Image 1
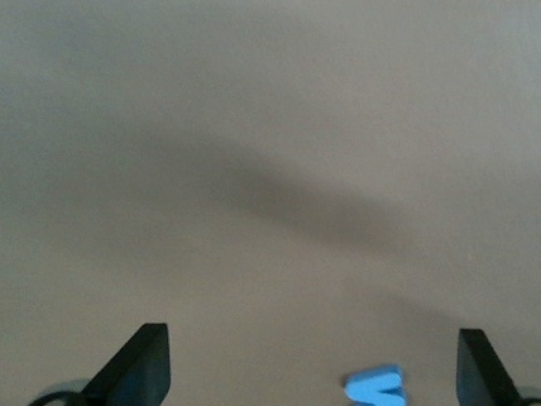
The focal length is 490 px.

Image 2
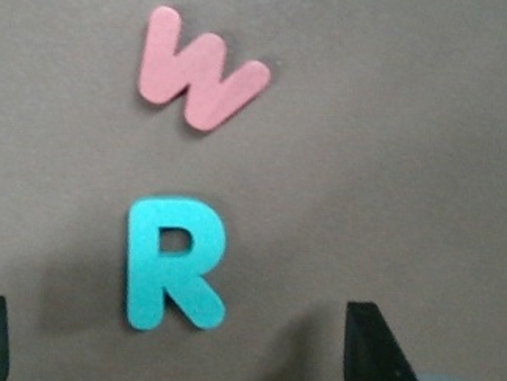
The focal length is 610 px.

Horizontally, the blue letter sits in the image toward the left.
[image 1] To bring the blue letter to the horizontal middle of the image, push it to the left.
